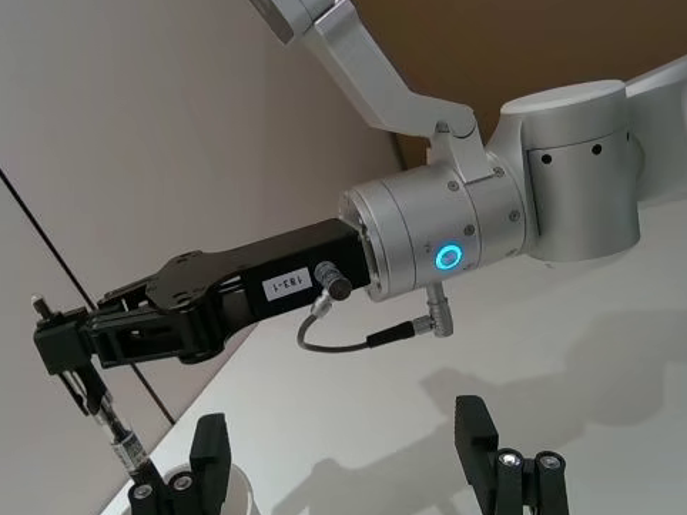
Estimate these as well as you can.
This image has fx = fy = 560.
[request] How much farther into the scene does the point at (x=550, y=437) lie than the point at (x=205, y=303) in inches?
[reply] 7.0 inches
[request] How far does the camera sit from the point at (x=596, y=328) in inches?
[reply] 18.7 inches
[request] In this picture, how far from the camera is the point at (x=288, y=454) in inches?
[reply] 18.5 inches
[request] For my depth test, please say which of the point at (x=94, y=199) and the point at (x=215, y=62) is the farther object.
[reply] The point at (x=215, y=62)
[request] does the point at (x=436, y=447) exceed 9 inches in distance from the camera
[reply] Yes
